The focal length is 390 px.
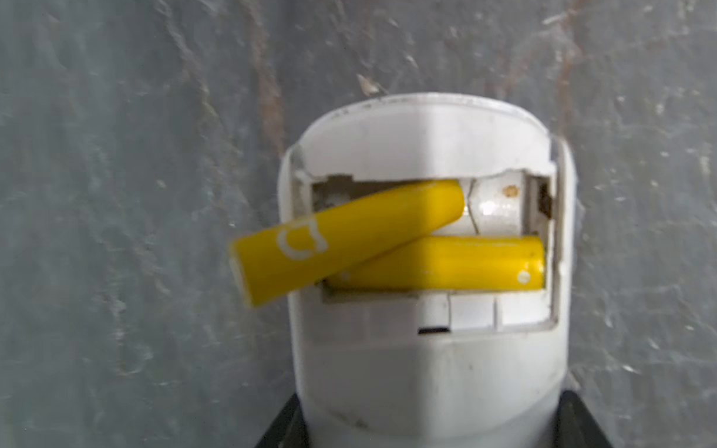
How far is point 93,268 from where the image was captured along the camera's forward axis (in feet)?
0.717

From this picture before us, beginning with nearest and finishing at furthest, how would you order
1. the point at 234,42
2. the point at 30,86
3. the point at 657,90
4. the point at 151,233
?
the point at 657,90 < the point at 234,42 < the point at 151,233 < the point at 30,86

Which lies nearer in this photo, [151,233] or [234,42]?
[234,42]

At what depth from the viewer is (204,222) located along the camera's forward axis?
0.177 meters

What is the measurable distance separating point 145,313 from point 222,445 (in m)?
0.065

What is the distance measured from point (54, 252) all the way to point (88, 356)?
51 mm

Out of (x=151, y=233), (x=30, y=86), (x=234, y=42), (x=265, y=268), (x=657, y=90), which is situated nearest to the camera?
(x=265, y=268)

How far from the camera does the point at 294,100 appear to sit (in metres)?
0.145

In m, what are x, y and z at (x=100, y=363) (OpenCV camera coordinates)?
(-0.122, 0.062, 0.227)

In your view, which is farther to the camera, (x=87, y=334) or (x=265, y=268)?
(x=87, y=334)

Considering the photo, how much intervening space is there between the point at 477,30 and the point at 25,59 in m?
0.224

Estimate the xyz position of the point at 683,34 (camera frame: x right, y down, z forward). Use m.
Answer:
(0.081, -0.044, 0.082)

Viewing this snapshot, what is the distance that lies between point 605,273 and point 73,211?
23.5 centimetres

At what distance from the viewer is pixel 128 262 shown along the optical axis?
205 mm

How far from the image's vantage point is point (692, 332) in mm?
92

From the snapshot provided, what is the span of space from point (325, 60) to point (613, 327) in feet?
0.395

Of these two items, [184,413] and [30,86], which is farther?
[30,86]

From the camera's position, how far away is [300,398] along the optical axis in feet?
0.291

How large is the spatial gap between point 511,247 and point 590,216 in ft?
0.150

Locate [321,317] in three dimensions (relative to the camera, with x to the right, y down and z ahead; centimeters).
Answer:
(-0.6, 1.6, 7.9)

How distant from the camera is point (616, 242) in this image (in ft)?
0.322

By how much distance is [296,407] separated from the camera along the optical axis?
91 mm

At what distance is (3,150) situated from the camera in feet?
0.792
